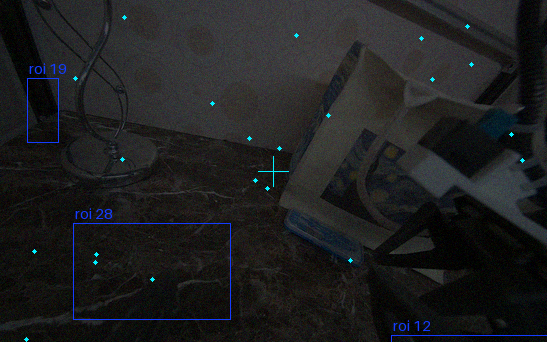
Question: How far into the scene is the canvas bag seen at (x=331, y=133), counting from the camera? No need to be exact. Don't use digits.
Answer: three hundred eleven millimetres

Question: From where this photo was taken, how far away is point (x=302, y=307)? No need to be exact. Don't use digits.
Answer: two hundred sixty-nine millimetres

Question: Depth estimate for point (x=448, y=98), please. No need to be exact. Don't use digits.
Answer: two hundred ten millimetres

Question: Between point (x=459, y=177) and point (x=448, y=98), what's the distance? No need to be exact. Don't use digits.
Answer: one hundred forty-one millimetres

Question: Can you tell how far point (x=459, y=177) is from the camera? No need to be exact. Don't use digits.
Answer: one hundred twenty-one millimetres

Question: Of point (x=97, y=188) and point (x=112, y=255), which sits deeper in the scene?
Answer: point (x=97, y=188)

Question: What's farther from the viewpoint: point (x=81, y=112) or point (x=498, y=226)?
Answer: point (x=81, y=112)

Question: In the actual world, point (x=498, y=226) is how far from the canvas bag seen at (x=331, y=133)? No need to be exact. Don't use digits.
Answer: two hundred seven millimetres

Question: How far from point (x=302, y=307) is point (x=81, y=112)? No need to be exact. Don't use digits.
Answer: four hundred thirteen millimetres

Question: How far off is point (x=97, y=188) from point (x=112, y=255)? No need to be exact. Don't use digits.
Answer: one hundred twenty-eight millimetres

